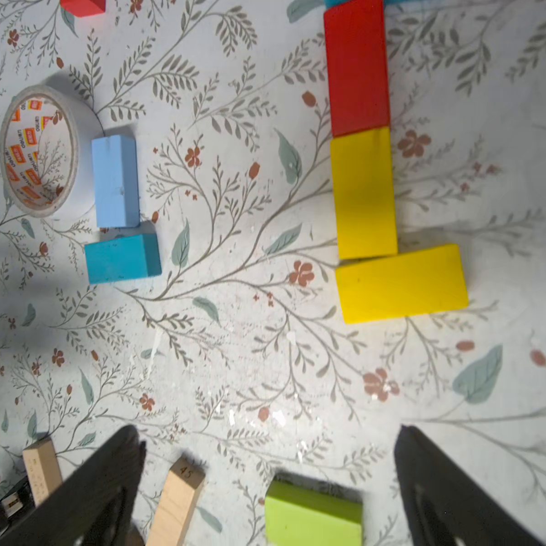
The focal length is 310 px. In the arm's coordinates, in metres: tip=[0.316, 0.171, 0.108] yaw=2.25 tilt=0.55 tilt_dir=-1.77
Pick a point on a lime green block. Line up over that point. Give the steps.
Lime green block: pixel (310, 518)
Where the gripper would land: (333, 347)
Error right in the picture: about -0.010 m
Error up in the picture: about -0.097 m
Picture right, in the arm's axes = (cos(yaw), sin(yaw)) = (cos(2.25), sin(2.25)) = (-0.628, 0.778)
Picture up, in the arm's axes = (-sin(yaw), cos(yaw)) = (-0.778, -0.628)
Move = error right * picture right + error up * picture up = -0.010 * (-0.628, 0.778) + (-0.097) * (-0.778, -0.628) = (0.082, 0.053) m
New position = tip + move = (0.316, 0.171) + (0.082, 0.053) = (0.398, 0.224) m
Distance to move = sqrt(0.082^2 + 0.053^2) = 0.098 m
Lined up before the move (within 0.02 m)? 0.098 >= 0.02, so no
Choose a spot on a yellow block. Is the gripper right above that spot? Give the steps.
Yellow block: pixel (413, 283)
Where the gripper would land: (333, 347)
Error right in the picture: about 0.043 m
Error up in the picture: about 0.041 m
Picture right, in the arm's axes = (cos(yaw), sin(yaw)) = (cos(2.25), sin(2.25)) = (-0.628, 0.778)
Picture up, in the arm's axes = (-sin(yaw), cos(yaw)) = (-0.778, -0.628)
Move = error right * picture right + error up * picture up = 0.043 * (-0.628, 0.778) + 0.041 * (-0.778, -0.628) = (-0.059, 0.008) m
New position = tip + move = (0.316, 0.171) + (-0.059, 0.008) = (0.257, 0.179) m
Distance to move = sqrt((-0.059)^2 + 0.008^2) = 0.060 m
Lined up (within 0.02 m)? 0.060 >= 0.02, so no
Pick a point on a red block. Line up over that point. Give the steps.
Red block: pixel (356, 19)
Where the gripper would land: (333, 347)
Error right in the picture: about 0.013 m
Error up in the picture: about 0.164 m
Picture right, in the arm's axes = (cos(yaw), sin(yaw)) = (cos(2.25), sin(2.25)) = (-0.628, 0.778)
Picture up, in the arm's axes = (-sin(yaw), cos(yaw)) = (-0.778, -0.628)
Move = error right * picture right + error up * picture up = 0.013 * (-0.628, 0.778) + 0.164 * (-0.778, -0.628) = (-0.136, -0.093) m
New position = tip + move = (0.316, 0.171) + (-0.136, -0.093) = (0.180, 0.078) m
Distance to move = sqrt((-0.136)^2 + (-0.093)^2) = 0.165 m
Lined up before the move (within 0.02 m)? 0.165 >= 0.02, so no
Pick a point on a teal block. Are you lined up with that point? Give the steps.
Teal block: pixel (125, 258)
Where the gripper would land: (333, 347)
Error right in the picture: about -0.148 m
Error up in the picture: about 0.049 m
Picture right, in the arm's axes = (cos(yaw), sin(yaw)) = (cos(2.25), sin(2.25)) = (-0.628, 0.778)
Picture up, in the arm's axes = (-sin(yaw), cos(yaw)) = (-0.778, -0.628)
Move = error right * picture right + error up * picture up = -0.148 * (-0.628, 0.778) + 0.049 * (-0.778, -0.628) = (0.055, -0.146) m
New position = tip + move = (0.316, 0.171) + (0.055, -0.146) = (0.371, 0.025) m
Distance to move = sqrt(0.055^2 + (-0.146)^2) = 0.156 m
Lined up (within 0.02 m)? 0.156 >= 0.02, so no
